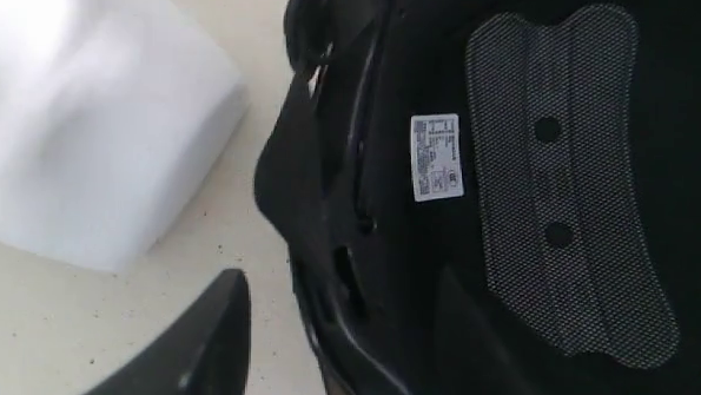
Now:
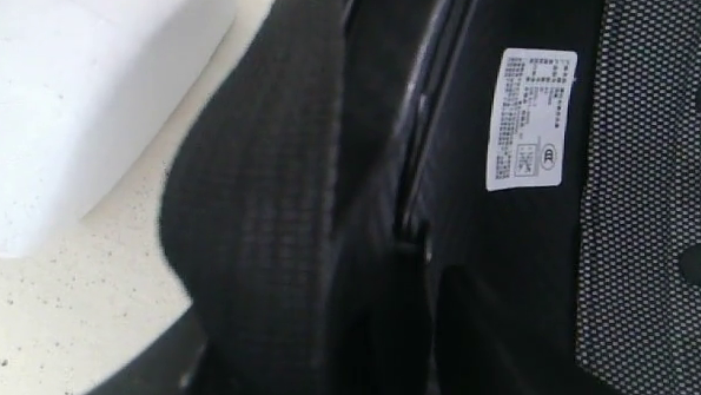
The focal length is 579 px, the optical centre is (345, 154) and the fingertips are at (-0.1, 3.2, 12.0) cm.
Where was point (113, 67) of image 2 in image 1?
[184, 140]
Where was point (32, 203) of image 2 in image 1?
[131, 232]
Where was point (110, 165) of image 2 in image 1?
[173, 209]
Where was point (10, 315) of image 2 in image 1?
[95, 325]
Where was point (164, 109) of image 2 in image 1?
[205, 170]
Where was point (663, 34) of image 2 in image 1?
[504, 97]
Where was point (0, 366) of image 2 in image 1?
[89, 364]
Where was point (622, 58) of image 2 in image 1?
[484, 114]
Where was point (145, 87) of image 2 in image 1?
[198, 154]
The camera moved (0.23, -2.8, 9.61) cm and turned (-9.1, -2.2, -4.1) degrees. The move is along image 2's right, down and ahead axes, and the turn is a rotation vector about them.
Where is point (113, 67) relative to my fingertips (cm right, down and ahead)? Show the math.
Match in image 1: (184, 140)
Lens distortion: small
Corrected for the turn = (184, 140) rotated by (9.1, 2.2, 4.1) degrees = (210, 37)
Shift in x = 210 − 113 = 97 px
Pixels from centre = 210 − 345 = -135 px
Depth = (focal length × move right − pixels from centre × move ahead) / shift = (579 × 0.23 − (-135) × 9.61) / 97 = (133.17 − (-1297.35)) / 97 = 1430.52 / 97 = 14.7 cm
Right of the camera = (x − centre x) × depth / focal length = (113 − 345) × 14.7 / 579 = -5.9 cm
Down from the camera = (y − centre y) × depth / focal length = (67 − 154) × 14.7 / 579 = -2.2 cm
Offset = (right, down, depth) − fingertips = (-5.9, -2.2, 14.7) − (-0.1, 3.2, 12.0) = (-5.8, -5.4, 2.7) cm
Between the fingers? no
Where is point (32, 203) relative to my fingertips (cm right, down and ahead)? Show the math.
Match in image 1: (131, 232)
Lens distortion: small
Corrected for the turn = (131, 232) rotated by (9.1, 2.2, 4.1) degrees = (156, 125)
Shift in x = 156 − 32 = 124 px
Pixels from centre = 156 − 345 = -189 px
Depth = (focal length × move right − pixels from centre × move ahead) / shift = (579 × 0.23 − (-189) × 9.61) / 124 = (133.17 − (-1816.29)) / 124 = 1949.46 / 124 = 15.7 cm
Right of the camera = (x − centre x) × depth / focal length = (32 − 345) × 15.7 / 579 = -8.5 cm
Down from the camera = (y − centre y) × depth / focal length = (203 − 154) × 15.7 / 579 = 1.3 cm
Offset = (right, down, depth) − fingertips = (-8.5, 1.3, 15.7) − (-0.1, 3.2, 12.0) = (-8.4, -1.9, 3.7) cm
Between the fingers? no
